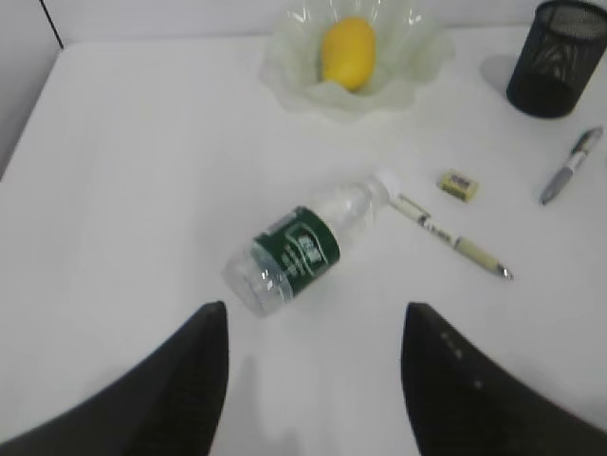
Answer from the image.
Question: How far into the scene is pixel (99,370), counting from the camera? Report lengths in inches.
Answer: 14.3

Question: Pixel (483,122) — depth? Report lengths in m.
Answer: 0.540

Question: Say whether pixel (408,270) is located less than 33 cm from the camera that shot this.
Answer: no

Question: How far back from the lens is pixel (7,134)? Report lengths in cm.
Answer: 59.4

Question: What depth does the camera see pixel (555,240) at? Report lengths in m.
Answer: 0.437

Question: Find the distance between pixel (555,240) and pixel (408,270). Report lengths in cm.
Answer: 14.4

